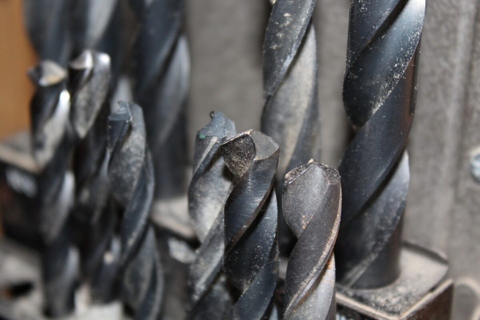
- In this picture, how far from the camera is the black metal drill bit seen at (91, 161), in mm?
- approx. 179 mm
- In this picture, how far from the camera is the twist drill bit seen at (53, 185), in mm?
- approx. 190 mm
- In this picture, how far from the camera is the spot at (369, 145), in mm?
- approx. 156 mm
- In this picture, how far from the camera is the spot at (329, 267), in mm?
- approx. 148 mm
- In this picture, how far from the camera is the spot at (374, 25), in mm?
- approx. 149 mm
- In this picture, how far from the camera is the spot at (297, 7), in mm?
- approx. 156 mm
